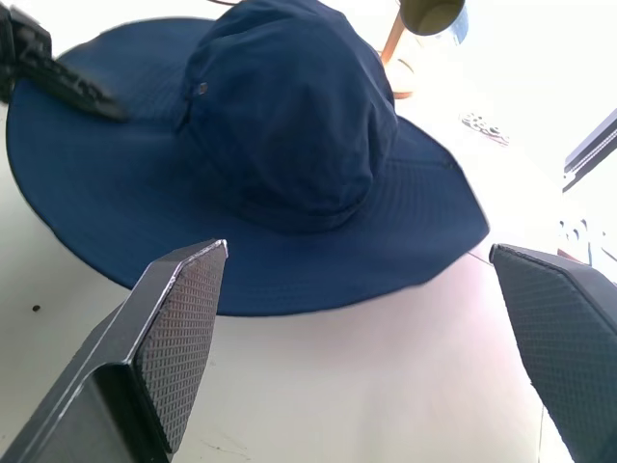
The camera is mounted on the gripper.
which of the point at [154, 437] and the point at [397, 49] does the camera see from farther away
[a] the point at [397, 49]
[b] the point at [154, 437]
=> [a] the point at [397, 49]
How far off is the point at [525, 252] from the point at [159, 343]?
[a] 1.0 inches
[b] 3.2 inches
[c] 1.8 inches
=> [b] 3.2 inches
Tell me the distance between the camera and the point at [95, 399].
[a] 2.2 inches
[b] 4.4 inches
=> [a] 2.2 inches
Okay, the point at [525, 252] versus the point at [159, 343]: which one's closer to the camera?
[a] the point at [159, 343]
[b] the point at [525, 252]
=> [a] the point at [159, 343]
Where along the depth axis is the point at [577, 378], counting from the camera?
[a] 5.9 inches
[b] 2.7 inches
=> [b] 2.7 inches
